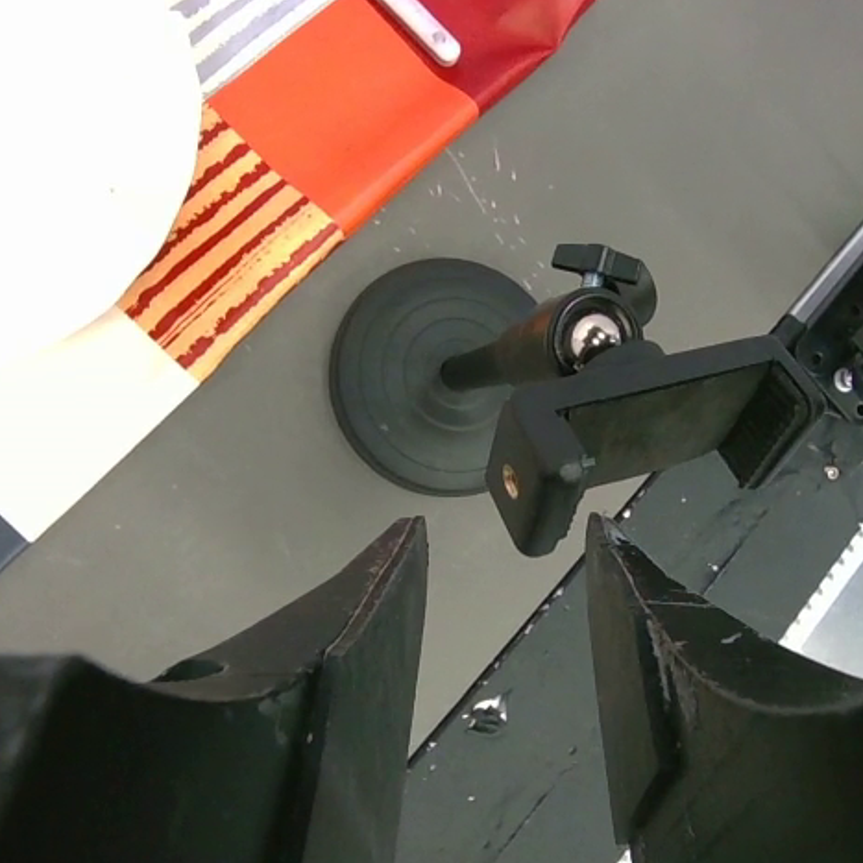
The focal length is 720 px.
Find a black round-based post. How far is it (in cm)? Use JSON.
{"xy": [422, 431], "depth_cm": 33.3}
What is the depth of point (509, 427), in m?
0.148
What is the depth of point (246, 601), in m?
0.318
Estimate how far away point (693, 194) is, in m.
0.392
